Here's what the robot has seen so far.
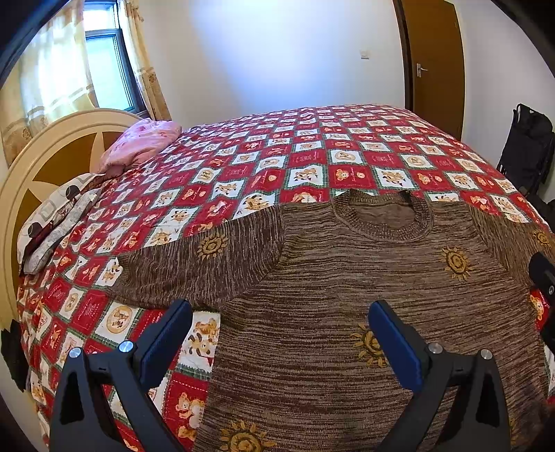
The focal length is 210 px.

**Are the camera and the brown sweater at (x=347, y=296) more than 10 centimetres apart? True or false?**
true

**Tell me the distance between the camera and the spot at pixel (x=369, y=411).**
12.9 centimetres

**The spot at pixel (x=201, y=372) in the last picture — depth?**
18.2 centimetres

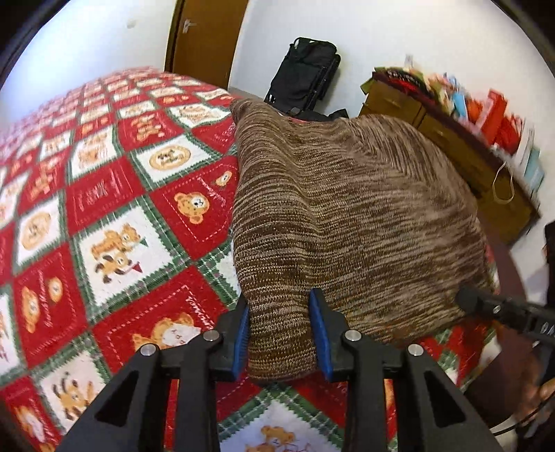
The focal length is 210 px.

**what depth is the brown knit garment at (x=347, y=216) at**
14.2 centimetres

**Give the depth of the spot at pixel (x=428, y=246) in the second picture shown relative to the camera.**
13.0 centimetres

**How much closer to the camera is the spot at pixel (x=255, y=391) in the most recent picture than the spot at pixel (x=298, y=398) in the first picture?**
4.9 centimetres

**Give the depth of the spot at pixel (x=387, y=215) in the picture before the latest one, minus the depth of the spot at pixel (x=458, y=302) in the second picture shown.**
18.5 centimetres

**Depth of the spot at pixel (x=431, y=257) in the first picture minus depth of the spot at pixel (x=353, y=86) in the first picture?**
-143.4 centimetres

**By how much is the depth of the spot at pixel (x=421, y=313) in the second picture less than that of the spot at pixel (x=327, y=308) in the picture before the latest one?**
9.6 centimetres

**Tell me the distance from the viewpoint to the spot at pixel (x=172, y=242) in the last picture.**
15.3 centimetres

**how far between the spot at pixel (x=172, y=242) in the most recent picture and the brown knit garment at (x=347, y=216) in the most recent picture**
13.3 centimetres

